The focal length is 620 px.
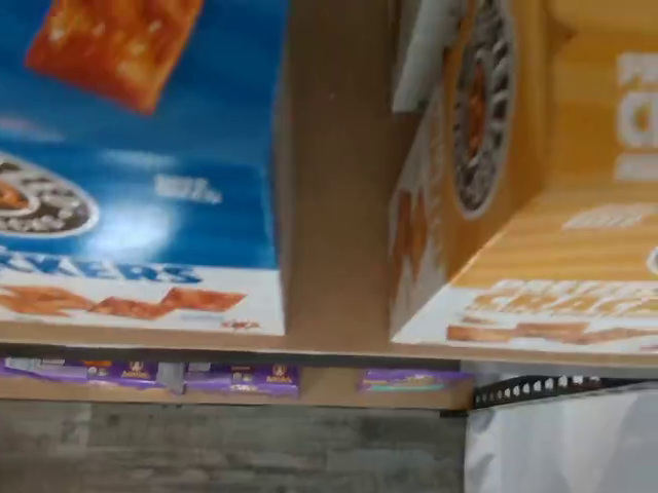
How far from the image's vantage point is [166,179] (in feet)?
0.413

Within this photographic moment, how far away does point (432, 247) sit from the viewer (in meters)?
0.212

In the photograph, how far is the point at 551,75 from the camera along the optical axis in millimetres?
117

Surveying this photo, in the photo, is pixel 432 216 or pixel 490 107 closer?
pixel 490 107

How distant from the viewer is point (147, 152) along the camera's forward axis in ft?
0.377

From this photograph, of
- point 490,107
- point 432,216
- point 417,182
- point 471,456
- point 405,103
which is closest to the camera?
point 490,107

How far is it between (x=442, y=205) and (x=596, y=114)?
8.8cm

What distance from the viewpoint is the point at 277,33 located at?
11.6cm

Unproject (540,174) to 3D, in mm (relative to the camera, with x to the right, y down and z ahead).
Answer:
(38, -16, 116)

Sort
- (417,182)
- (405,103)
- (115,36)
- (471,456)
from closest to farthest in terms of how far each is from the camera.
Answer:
(115,36), (417,182), (405,103), (471,456)

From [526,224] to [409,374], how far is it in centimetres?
65.9

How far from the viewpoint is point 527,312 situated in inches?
8.63

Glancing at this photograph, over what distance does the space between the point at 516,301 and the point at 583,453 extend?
1.938 ft

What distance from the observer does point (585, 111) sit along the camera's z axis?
114mm

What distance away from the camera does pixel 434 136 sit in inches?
8.81

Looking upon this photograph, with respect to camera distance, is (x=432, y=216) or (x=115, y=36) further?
(x=432, y=216)

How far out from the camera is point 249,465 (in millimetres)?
979

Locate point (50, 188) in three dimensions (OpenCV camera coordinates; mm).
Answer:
(-63, -15, 138)

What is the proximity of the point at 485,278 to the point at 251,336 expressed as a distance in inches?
6.55

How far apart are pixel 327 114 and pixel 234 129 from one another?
0.792ft

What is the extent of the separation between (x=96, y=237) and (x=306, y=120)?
0.199 meters

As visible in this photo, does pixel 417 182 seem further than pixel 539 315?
Yes

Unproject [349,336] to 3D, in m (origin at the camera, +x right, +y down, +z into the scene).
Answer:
(0.006, 0.040, 0.318)
